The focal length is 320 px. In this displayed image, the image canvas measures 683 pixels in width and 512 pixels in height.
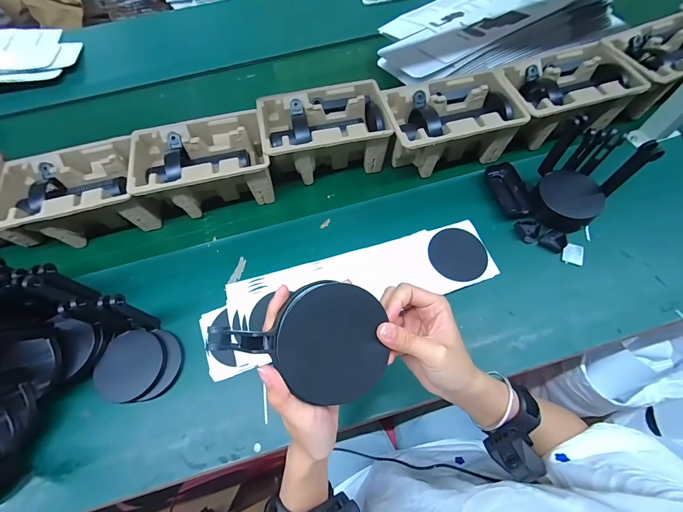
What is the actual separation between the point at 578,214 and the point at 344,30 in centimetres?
81.2

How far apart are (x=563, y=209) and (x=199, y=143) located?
637 millimetres

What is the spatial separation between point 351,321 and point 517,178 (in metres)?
0.475

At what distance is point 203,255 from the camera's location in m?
0.560

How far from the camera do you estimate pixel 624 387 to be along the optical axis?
2.075 feet

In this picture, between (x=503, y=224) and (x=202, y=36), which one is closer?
(x=503, y=224)

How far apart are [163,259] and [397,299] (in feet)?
1.512

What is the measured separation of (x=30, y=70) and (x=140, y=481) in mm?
1004

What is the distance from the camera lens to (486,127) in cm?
52.5

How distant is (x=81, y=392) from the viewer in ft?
1.470

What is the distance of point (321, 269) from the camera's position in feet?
1.703

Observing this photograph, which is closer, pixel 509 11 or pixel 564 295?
pixel 564 295

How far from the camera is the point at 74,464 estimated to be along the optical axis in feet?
1.419

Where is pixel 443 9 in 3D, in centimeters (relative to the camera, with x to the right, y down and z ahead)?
(23.7, -57.2, 73.5)

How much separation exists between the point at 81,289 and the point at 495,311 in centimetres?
62.8

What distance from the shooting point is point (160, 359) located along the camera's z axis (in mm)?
472

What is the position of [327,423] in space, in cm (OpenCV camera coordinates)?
(-1.1, 13.7, 25.9)

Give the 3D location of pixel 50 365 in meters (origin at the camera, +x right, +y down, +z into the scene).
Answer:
(-0.402, 0.151, 0.437)

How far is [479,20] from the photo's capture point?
2.207ft

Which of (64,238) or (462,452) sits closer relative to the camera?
(462,452)

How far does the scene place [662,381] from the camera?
0.624m

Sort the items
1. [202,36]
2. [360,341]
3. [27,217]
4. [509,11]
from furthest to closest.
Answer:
[202,36] → [509,11] → [27,217] → [360,341]

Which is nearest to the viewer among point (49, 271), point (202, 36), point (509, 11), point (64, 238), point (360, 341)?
point (360, 341)
